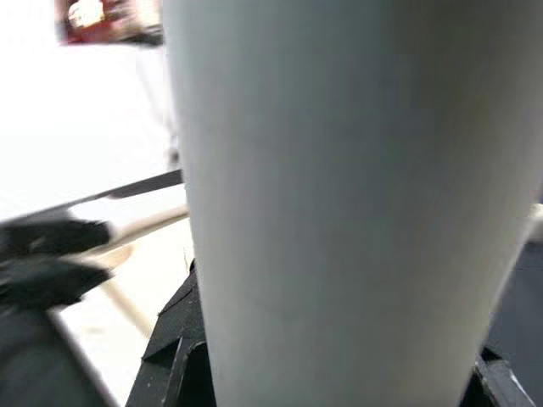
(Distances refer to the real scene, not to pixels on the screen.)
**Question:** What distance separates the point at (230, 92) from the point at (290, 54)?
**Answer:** Roughly 0.9 cm.

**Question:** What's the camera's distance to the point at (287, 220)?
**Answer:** Roughly 4.8 cm.

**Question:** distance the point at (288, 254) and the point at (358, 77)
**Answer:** Roughly 2.5 cm.

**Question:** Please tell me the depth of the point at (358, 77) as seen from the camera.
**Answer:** Roughly 4.0 cm.

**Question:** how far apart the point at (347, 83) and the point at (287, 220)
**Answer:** Roughly 1.9 cm.

